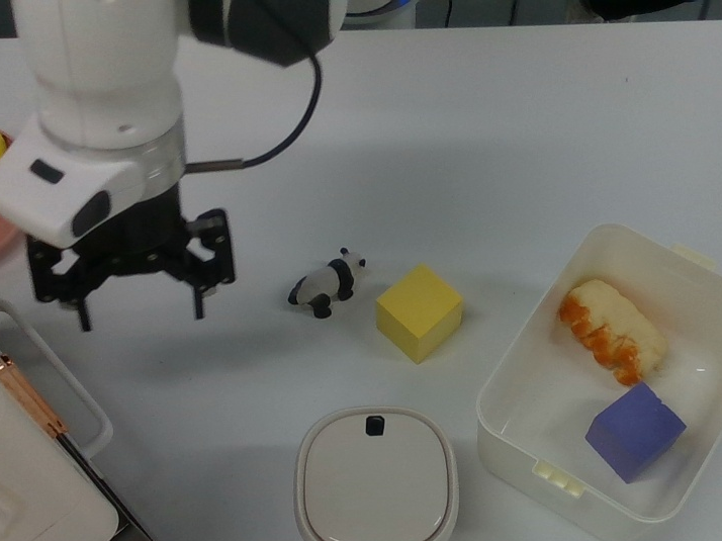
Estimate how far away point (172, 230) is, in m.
0.631
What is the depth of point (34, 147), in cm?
54.3
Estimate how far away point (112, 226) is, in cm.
59.7
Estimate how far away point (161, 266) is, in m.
0.667
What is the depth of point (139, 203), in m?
0.593
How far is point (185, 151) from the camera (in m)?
0.590
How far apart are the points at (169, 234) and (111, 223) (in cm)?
4.5
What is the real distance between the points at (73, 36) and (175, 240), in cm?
20.7
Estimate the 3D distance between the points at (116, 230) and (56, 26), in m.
0.160
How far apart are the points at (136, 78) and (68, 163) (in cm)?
7.6
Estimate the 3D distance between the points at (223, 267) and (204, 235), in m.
0.034
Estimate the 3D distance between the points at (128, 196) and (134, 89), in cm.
7.7
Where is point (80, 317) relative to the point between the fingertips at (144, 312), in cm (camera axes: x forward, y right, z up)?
-2.6, -4.2, -0.5
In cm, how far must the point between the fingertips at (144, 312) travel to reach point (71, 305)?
6.0
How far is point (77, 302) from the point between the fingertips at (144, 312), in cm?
6.1
